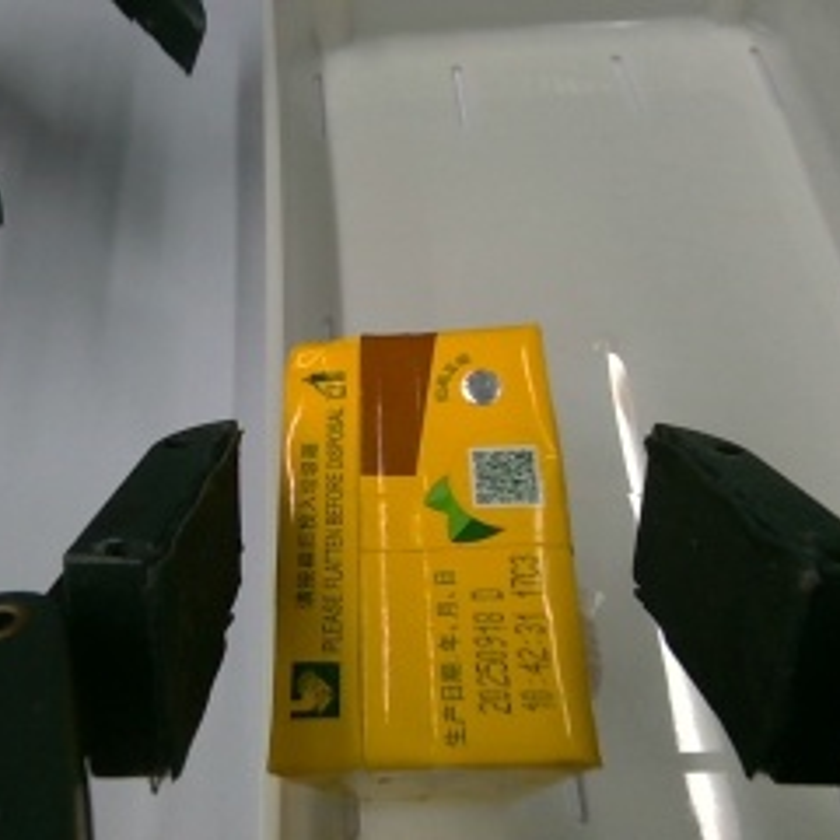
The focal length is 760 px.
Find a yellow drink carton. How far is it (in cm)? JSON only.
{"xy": [432, 673], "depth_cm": 9.5}
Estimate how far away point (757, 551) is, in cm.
7.4
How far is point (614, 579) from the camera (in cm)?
20.8
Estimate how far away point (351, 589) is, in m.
0.10
